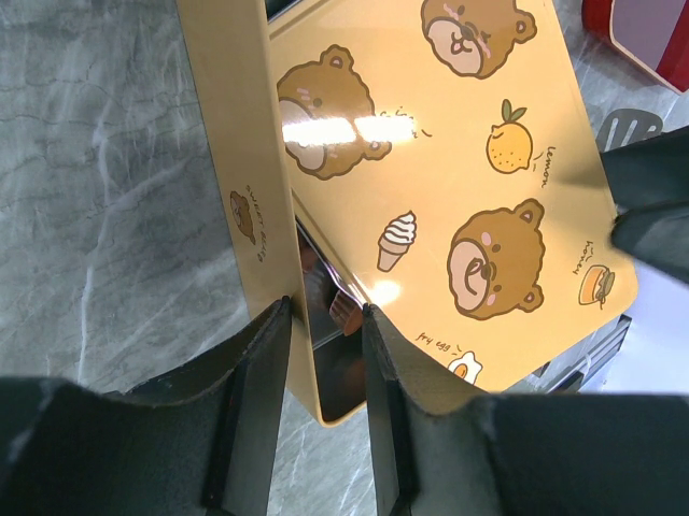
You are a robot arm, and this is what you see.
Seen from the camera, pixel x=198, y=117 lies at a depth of 14.6 centimetres.
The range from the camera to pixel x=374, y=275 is 16.4 centimetres.
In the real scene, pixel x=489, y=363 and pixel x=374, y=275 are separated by 7.8 centimetres, point to point.
